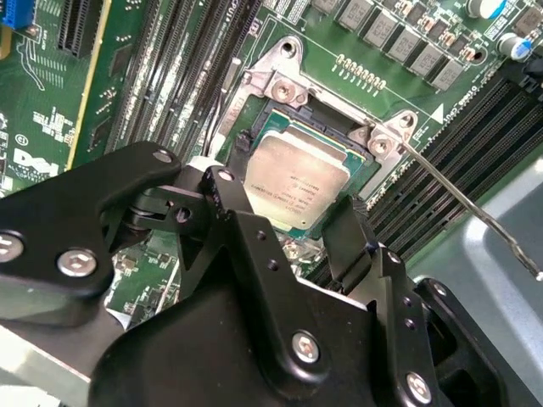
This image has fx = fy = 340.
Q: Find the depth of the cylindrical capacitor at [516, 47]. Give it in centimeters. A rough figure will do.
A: around 11 centimetres
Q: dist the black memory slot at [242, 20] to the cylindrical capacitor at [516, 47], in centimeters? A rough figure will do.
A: around 9 centimetres
